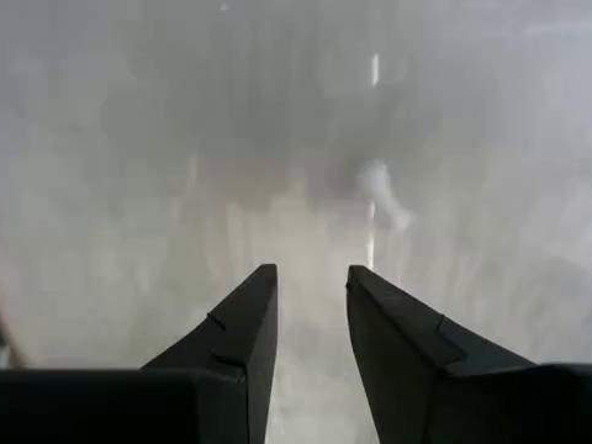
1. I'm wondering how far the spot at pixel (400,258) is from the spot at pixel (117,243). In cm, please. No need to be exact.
About 10 centimeters, straight-line.
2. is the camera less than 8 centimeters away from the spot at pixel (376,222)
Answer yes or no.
no
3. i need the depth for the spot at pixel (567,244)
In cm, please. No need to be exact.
15 centimeters, roughly.
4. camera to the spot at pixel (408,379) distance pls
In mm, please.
I'd say 70 millimeters.
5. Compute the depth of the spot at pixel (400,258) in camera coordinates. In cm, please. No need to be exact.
Approximately 14 centimeters.
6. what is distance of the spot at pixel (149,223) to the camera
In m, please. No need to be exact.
Estimated at 0.13 meters.
